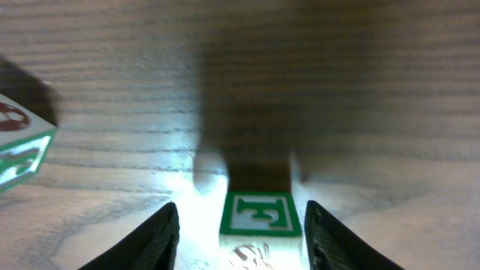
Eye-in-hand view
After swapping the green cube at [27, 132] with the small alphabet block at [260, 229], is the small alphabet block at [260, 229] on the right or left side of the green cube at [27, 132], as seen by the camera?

Left.

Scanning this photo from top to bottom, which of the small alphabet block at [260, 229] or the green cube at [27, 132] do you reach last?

The small alphabet block.

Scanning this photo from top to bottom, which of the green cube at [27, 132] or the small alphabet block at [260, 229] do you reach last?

The small alphabet block.

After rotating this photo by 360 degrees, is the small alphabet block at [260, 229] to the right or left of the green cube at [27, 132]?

Right.

